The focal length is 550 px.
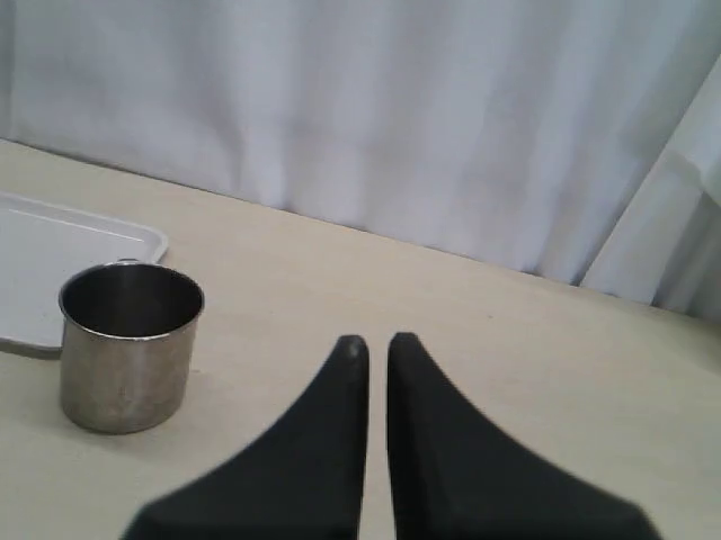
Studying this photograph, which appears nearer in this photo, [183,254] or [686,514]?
[686,514]

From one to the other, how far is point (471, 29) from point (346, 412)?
597 mm

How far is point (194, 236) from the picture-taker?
594 millimetres

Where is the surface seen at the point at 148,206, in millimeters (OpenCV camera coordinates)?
(-238, -47, 628)

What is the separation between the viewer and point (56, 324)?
0.417m

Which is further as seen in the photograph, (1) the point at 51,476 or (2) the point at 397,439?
(1) the point at 51,476

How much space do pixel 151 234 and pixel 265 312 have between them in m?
0.150

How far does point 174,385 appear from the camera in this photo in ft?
1.170

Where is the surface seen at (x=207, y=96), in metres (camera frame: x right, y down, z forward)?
(-0.178, -0.178, 0.653)

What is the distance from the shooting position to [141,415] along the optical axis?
34.7cm

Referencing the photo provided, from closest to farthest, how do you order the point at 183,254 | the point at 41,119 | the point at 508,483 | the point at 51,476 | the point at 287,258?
the point at 508,483 → the point at 51,476 → the point at 183,254 → the point at 287,258 → the point at 41,119

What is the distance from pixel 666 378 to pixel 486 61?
0.393 m

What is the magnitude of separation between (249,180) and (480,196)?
29.0 cm

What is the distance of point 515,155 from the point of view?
66.9cm

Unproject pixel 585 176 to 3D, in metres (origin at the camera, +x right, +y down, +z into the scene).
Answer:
(0.274, -0.088, 0.678)

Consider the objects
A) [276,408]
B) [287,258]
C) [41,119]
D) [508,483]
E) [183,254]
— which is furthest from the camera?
[41,119]

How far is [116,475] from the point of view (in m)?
0.323

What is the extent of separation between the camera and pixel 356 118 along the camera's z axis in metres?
0.656

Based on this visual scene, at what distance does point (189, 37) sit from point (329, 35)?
0.514ft

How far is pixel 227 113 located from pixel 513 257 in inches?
15.95

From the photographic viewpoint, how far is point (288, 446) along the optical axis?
0.236 feet

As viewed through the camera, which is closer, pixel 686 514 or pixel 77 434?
pixel 77 434

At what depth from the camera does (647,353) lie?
633mm
